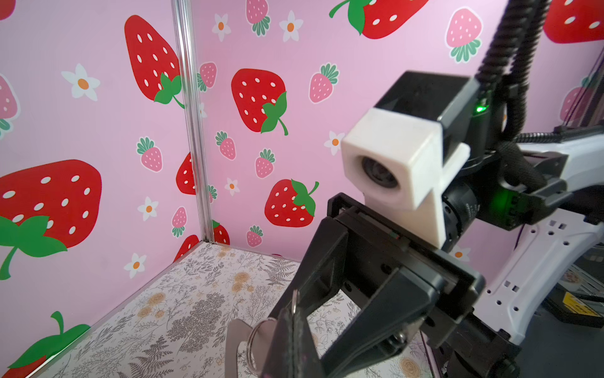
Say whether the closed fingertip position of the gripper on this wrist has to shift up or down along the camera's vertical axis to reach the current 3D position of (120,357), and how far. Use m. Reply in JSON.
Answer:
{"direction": "down", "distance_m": 0.245}

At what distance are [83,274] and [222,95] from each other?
0.566 meters

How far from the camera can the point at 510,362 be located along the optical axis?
0.315m

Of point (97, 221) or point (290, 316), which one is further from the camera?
point (97, 221)

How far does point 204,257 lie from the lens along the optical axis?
72.2 cm

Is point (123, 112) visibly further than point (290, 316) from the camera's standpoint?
Yes

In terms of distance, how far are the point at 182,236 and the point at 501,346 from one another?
831 millimetres

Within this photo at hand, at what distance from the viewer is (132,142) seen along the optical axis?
21.56 inches

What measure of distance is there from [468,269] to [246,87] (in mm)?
682

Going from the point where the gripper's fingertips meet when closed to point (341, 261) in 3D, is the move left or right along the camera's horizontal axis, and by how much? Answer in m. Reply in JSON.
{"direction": "right", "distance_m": 0.036}

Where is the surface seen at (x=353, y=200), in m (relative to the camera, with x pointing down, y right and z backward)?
(0.002, 0.046, -0.161)

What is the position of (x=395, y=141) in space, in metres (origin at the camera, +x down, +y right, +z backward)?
(-0.019, 0.038, -0.077)

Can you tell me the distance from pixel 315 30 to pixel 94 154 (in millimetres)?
597

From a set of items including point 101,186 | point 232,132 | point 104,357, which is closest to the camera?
point 104,357

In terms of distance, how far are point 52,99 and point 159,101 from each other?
9.42 inches

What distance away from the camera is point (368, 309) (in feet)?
0.359

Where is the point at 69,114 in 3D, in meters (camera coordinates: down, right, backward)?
(-0.159, -0.448, -0.423)

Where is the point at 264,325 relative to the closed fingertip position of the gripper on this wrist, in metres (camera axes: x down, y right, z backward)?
(0.015, -0.015, -0.023)

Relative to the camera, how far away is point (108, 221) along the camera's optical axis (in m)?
0.513

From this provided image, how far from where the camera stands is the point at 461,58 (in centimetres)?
48.3

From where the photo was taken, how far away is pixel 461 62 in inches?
19.11

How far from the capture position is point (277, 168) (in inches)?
27.27

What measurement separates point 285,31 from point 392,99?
618 mm

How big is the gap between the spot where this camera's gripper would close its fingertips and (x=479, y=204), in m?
0.200

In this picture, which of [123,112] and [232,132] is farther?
[232,132]

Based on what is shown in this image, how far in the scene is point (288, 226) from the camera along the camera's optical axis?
2.445 feet

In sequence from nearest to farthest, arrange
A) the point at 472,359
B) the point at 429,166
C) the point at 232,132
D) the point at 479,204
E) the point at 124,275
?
the point at 429,166 < the point at 479,204 < the point at 472,359 < the point at 124,275 < the point at 232,132
